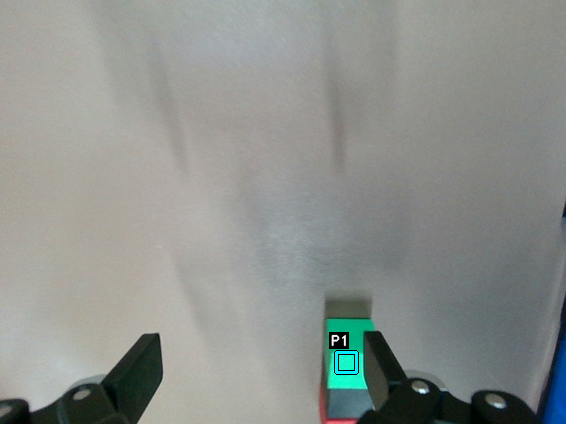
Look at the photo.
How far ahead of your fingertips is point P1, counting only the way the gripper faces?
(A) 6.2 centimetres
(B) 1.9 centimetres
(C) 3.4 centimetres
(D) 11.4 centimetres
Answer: (A) 6.2 centimetres
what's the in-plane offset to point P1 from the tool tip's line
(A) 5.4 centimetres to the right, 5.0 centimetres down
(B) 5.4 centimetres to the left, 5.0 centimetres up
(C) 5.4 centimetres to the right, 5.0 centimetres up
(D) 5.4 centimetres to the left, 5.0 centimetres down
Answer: (A) 5.4 centimetres to the right, 5.0 centimetres down
